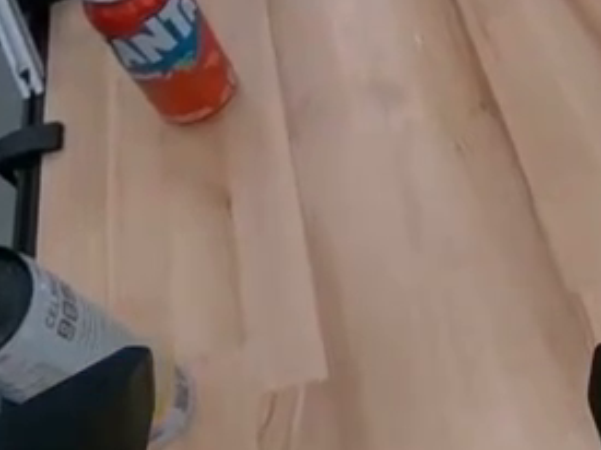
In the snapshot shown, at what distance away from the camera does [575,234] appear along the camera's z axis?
396 mm

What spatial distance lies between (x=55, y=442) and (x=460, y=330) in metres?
0.336

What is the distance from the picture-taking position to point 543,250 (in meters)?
0.397

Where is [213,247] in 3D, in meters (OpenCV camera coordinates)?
(-0.057, 0.015, 0.467)

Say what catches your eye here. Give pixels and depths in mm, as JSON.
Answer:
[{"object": "orange can", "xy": [156, 31], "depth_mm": 444}]

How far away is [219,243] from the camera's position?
1.535 feet

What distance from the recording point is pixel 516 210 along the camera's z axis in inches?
16.34

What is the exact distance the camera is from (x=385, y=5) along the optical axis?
52.9 cm

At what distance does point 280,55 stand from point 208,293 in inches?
7.69

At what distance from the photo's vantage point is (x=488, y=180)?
0.431m

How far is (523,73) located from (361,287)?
0.589 feet

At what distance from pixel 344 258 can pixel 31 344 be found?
199 millimetres

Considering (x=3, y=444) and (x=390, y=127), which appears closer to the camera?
(x=3, y=444)

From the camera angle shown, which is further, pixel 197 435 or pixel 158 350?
pixel 158 350

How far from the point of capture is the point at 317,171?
1.550 ft

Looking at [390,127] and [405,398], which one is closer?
[405,398]

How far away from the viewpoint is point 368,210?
44.6cm

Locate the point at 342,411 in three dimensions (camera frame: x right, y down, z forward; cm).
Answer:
(2.3, 10.3, 38.6)
